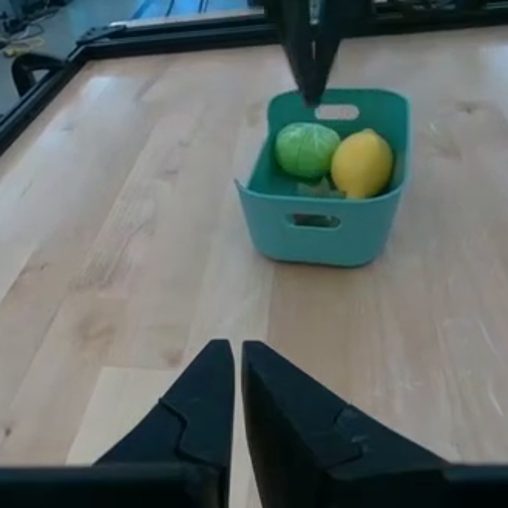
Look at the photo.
Suppose the image is rotated 180 degrees. Which of the light green ball located at [304, 149] or the tupperware located at [323, 229] would end up nearer the bottom edge?
The light green ball.
To tow the yellow lemon located at [362, 161] further from the centre of the photo, which side of it should the rope be tied to, left or right?
Right.
